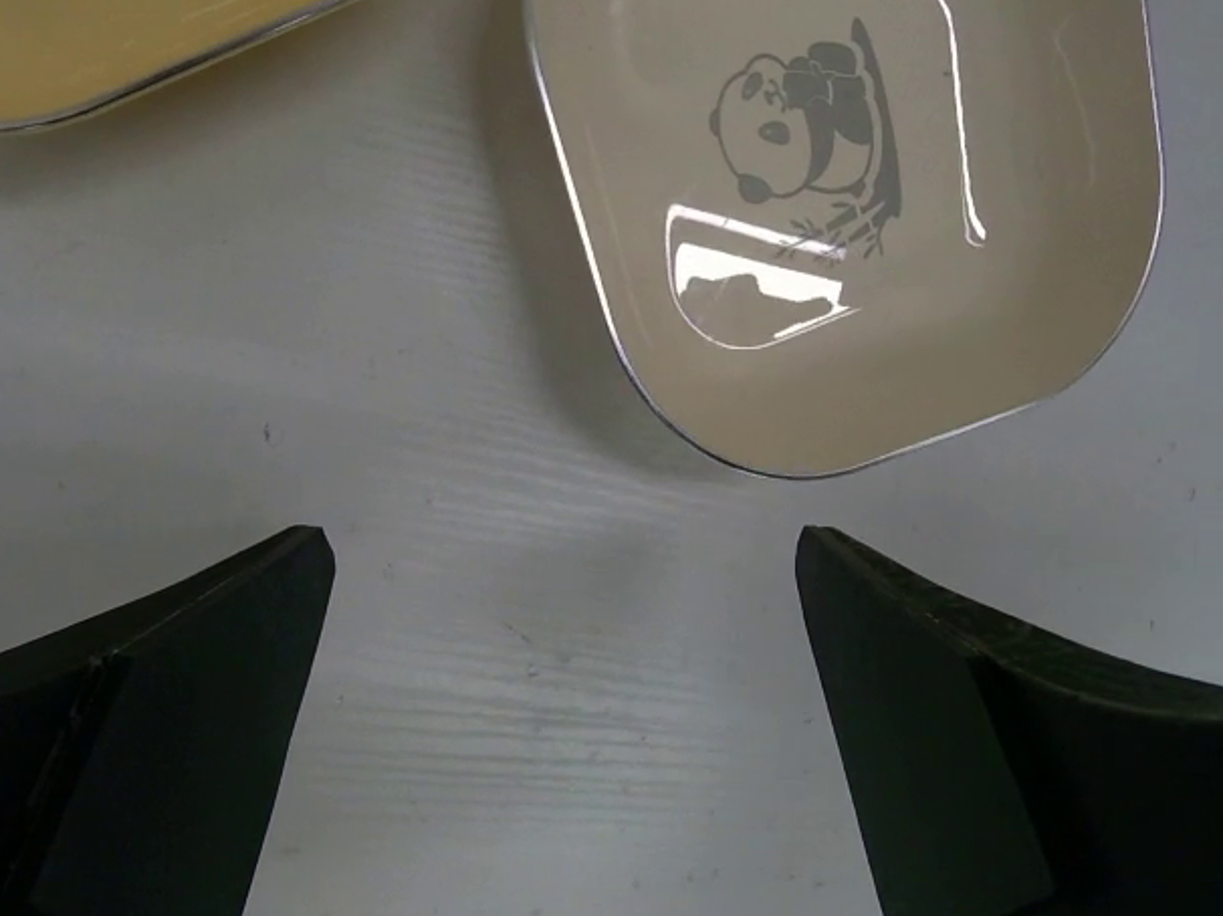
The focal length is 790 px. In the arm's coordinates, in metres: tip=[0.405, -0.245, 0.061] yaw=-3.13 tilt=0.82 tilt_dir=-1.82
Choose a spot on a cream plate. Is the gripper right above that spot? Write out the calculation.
Cream plate: at (864, 184)
Spot straight below the gripper: (515, 502)
Offset right in the picture: about 0.094 m
Offset up in the picture: about 0.081 m
Picture right, in the arm's axes = (cos(yaw), sin(yaw)) = (cos(-3.13), sin(-3.13)) = (-1.000, -0.012)
Picture up, in the arm's axes = (-sin(yaw), cos(yaw)) = (0.012, -1.000)
Move = offset right * picture right + offset up * picture up = 0.094 * (-1.000, -0.012) + 0.081 * (0.012, -1.000) = (-0.093, -0.082) m
Target = tip + move = (0.405, -0.245) + (-0.093, -0.082) = (0.312, -0.327) m
Distance to move = sqrt((-0.093)^2 + (-0.082)^2) = 0.124 m
Lined up (within 0.02 m)? 0.124 >= 0.02, so no
